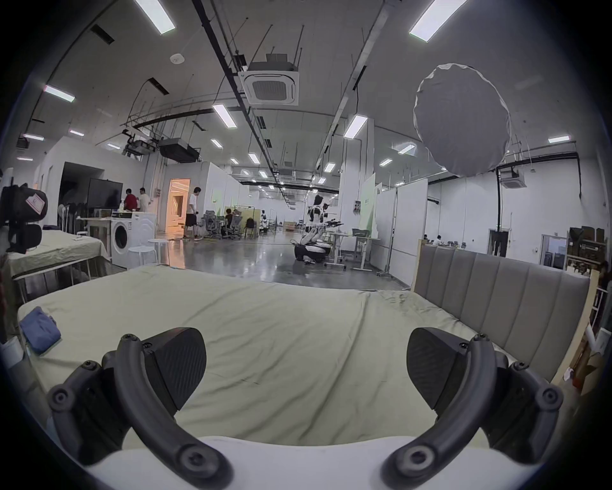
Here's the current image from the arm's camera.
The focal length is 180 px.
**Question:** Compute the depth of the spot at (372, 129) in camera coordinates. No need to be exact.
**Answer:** Roughly 572 cm from the viewpoint.

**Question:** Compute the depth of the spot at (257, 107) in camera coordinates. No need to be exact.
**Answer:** Roughly 545 cm from the viewpoint.

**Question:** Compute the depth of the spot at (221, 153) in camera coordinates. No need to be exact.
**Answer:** Roughly 697 cm from the viewpoint.

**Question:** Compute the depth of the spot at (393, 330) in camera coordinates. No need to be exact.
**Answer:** Roughly 63 cm from the viewpoint.

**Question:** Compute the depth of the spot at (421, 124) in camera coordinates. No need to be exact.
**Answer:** Roughly 104 cm from the viewpoint.

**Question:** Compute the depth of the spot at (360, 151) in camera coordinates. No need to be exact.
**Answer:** Roughly 593 cm from the viewpoint.

